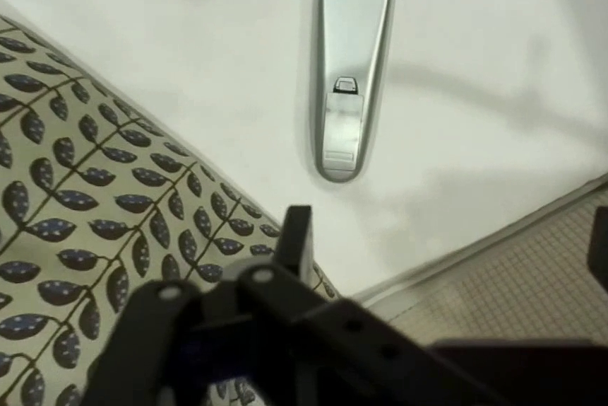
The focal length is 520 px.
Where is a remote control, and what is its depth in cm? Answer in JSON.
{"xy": [354, 13], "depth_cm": 33.8}
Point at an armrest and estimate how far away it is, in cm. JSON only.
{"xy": [524, 281], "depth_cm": 37.6}
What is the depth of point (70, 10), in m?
0.333
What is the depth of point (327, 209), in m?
0.389
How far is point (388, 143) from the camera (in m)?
0.374
